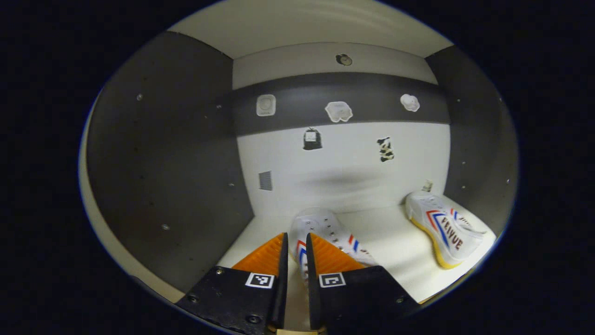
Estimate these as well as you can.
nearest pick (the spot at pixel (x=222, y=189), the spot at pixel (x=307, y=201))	the spot at pixel (x=222, y=189)
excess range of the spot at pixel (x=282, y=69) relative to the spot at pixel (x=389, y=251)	56 millimetres
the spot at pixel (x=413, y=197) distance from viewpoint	228 millimetres
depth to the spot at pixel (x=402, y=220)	220 millimetres
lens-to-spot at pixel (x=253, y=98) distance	232 millimetres
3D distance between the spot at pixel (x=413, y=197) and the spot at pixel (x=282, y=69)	375 millimetres
